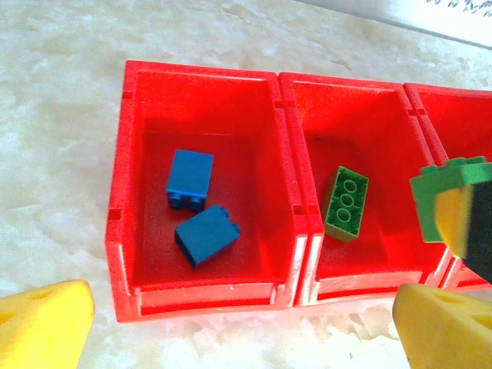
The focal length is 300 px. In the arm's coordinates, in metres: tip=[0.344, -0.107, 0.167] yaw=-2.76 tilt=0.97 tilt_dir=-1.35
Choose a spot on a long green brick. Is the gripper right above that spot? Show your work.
Long green brick: pixel (344, 201)
Where the gripper would land: (195, 327)
Offset right in the picture ≈ 0.128 m
Offset up in the picture ≈ 0.108 m
Picture right, in the arm's axes = (cos(yaw), sin(yaw)) = (cos(-2.76), sin(-2.76)) = (-0.928, -0.372)
Picture up, in the arm's axes = (-sin(yaw), cos(yaw)) = (0.372, -0.928)
Move = offset right × picture right + offset up × picture up = 0.128 × (-0.928, -0.372) + 0.108 × (0.372, -0.928) = (-0.079, -0.148) m
Target = tip + move = (0.344, -0.107) + (-0.079, -0.148) = (0.265, -0.255) m
Distance to move = √((-0.079)² + (-0.148)²) = 0.168 m
Lined up (within 0.02 m)? 0.168 ≥ 0.02, so no
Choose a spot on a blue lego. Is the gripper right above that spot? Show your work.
Blue lego: pixel (188, 181)
Where the gripper would land: (195, 327)
Offset right in the picture ≈ -0.018 m
Offset up in the picture ≈ 0.104 m
Picture right, in the arm's axes = (cos(yaw), sin(yaw)) = (cos(-2.76), sin(-2.76)) = (-0.928, -0.372)
Picture up, in the arm's axes = (-sin(yaw), cos(yaw)) = (0.372, -0.928)
Move = offset right × picture right + offset up × picture up = -0.018 × (-0.928, -0.372) + 0.104 × (0.372, -0.928) = (0.055, -0.090) m
Target = tip + move = (0.344, -0.107) + (0.055, -0.090) = (0.399, -0.197) m
Distance to move = √(0.055² + (-0.090)²) = 0.105 m
Lined up (within 0.02 m)? 0.105 ≥ 0.02, so no
